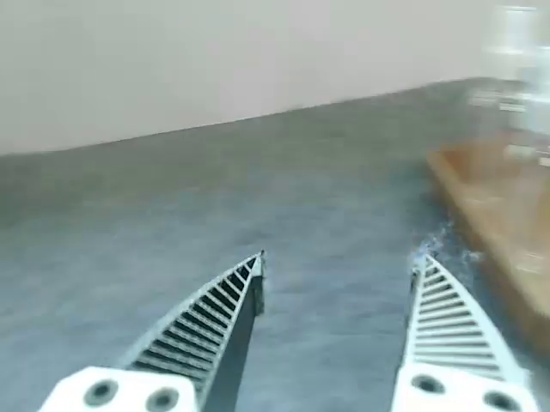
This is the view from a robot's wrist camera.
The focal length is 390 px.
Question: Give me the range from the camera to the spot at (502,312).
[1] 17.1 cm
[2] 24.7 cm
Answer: 2

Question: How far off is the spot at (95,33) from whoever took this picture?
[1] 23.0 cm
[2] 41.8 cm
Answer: 2

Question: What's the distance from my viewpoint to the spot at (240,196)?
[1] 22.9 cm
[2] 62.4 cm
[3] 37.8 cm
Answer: 3

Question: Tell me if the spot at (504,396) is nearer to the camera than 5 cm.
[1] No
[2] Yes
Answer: 1

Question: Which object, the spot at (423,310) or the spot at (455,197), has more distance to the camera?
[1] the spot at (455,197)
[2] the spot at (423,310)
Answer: 1

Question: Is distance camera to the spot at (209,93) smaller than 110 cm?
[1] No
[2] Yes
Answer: 2

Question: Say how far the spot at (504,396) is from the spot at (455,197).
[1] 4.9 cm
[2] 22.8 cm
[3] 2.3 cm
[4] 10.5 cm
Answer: 2

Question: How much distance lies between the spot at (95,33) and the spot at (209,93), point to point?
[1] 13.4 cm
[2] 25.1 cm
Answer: 1

